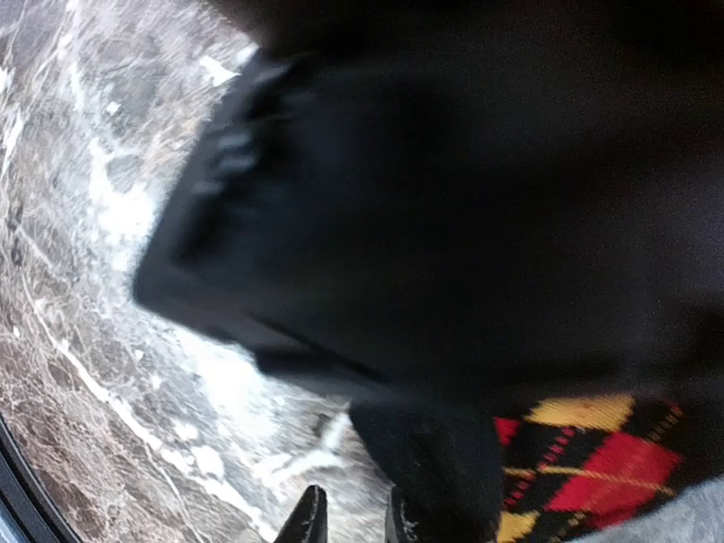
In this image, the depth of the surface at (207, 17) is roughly 9.1 cm.
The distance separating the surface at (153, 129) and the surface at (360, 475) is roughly 12.3 cm.
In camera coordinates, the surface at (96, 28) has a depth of 9.1 cm.
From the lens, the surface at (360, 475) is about 11.2 cm away.
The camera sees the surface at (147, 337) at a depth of 10.8 cm.
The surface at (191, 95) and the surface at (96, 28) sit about 5.0 cm from each other.
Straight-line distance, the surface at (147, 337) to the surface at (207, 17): 9.8 cm.
